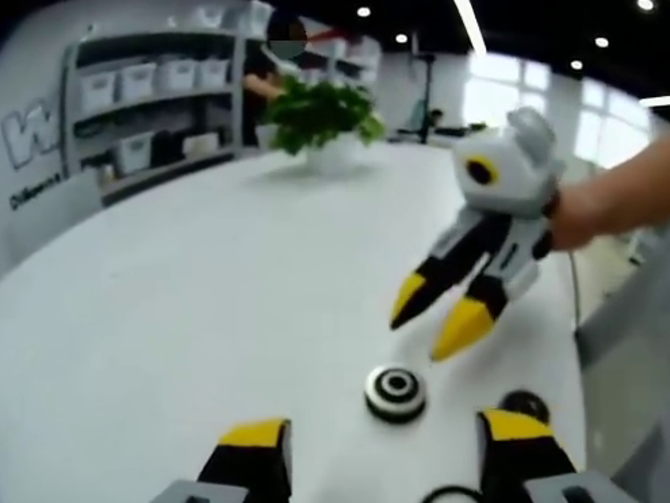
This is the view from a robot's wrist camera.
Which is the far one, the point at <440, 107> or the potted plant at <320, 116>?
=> The point at <440, 107>.
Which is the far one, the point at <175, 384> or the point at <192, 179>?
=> The point at <192, 179>.
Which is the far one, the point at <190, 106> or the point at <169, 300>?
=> The point at <190, 106>.
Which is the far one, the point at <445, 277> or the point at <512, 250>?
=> The point at <445, 277>.
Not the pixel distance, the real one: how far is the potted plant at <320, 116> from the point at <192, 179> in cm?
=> ~52.1 centimeters.
